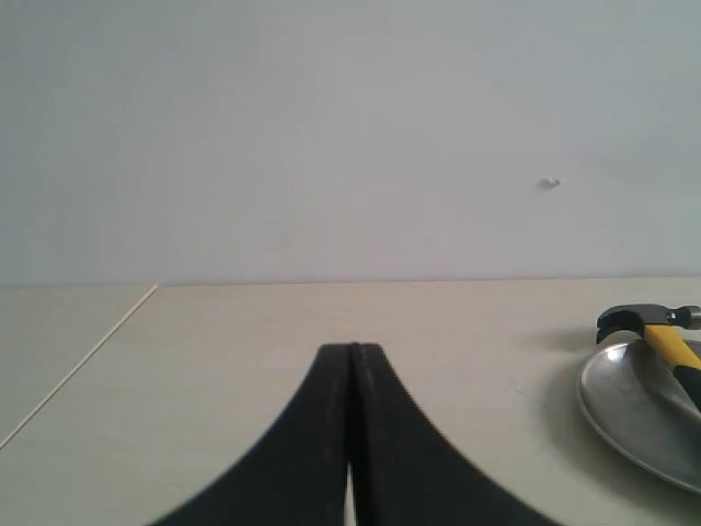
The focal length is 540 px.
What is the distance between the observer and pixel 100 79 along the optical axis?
1.931 ft

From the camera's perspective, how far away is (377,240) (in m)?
0.652

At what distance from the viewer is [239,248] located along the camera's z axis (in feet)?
2.200

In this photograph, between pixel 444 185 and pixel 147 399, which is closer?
pixel 147 399

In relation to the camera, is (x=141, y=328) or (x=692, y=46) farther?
(x=141, y=328)

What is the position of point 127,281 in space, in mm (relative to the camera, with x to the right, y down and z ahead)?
(-287, 56, 705)

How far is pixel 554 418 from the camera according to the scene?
433 millimetres

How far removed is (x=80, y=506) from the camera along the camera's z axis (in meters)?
0.382

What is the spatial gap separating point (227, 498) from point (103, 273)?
0.707 metres

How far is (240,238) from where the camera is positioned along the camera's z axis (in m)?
0.664

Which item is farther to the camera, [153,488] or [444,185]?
[444,185]

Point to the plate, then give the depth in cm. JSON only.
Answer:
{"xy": [630, 400], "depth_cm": 43.9}

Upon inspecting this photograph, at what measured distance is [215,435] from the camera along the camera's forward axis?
0.438 m

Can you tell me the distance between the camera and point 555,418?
43.3 cm

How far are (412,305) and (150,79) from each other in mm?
380

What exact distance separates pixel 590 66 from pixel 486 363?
31.5 centimetres

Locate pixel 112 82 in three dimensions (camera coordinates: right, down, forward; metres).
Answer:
(-0.256, -0.168, 0.590)

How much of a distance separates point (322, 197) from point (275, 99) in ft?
0.404
